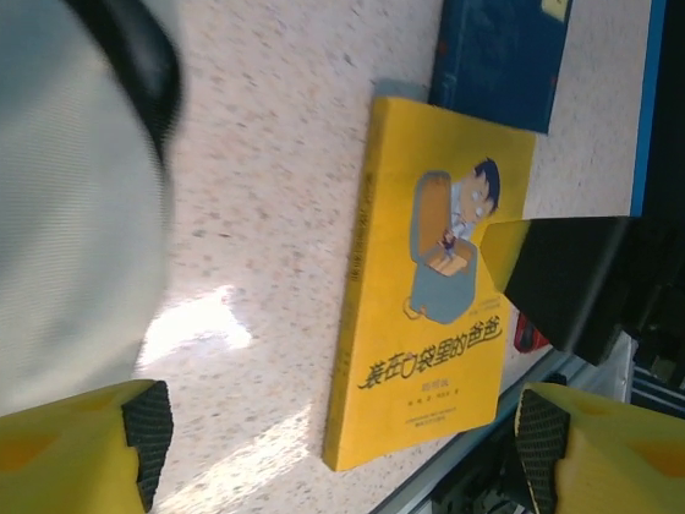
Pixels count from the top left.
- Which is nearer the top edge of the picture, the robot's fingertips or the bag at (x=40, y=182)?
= the bag at (x=40, y=182)
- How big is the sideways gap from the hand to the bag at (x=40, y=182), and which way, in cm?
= 7.4 left
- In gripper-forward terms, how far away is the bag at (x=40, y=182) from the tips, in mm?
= 40
